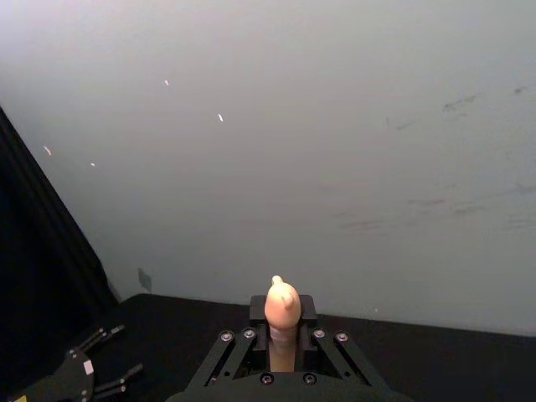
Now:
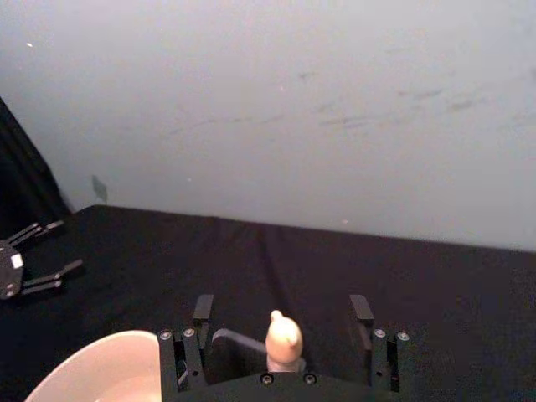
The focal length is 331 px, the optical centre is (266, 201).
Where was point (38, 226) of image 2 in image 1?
[104, 331]
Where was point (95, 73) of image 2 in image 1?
[146, 185]
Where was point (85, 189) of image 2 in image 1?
[131, 280]
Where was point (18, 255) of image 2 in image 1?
[88, 361]
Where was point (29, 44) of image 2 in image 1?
[92, 164]
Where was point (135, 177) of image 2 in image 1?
[177, 269]
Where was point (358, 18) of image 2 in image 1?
[365, 146]
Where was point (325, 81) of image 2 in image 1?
[343, 192]
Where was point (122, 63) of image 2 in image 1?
[169, 177]
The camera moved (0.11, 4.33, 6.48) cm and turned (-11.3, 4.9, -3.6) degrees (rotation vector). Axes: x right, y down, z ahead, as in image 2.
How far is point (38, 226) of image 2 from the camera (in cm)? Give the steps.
Same point in image 1: (104, 331)
Lens distortion: small
Without the rotation = (104, 331) rotated by (11.3, -4.9, 3.6) degrees = (71, 253)
Parallax in x = 71 - 38 = 33 px
Pixels from centre = 71 - 266 = -195 px
Depth = (focal length · move right - pixels from centre · move ahead) / parallax = (331 · 0.11 - (-195) · 6.48) / 33 = (36.41 - (-1263.6)) / 33 = 1300.01 / 33 = 39.4 cm
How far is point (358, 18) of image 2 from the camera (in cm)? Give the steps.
Same point in image 1: (365, 146)
Lens distortion: small
Without the rotation = (365, 146) rotated by (11.3, -4.9, 3.6) degrees = (344, 84)
Parallax in y = 84 - 18 = 66 px
Pixels from centre = 84 - 201 = -117 px
Depth = (focal length · move down - pixels from centre · move ahead) / parallax = (331 · 4.33 - (-117) · 6.48) / 66 = (1433.23 - (-758.16)) / 66 = 2191.39 / 66 = 33.2 cm
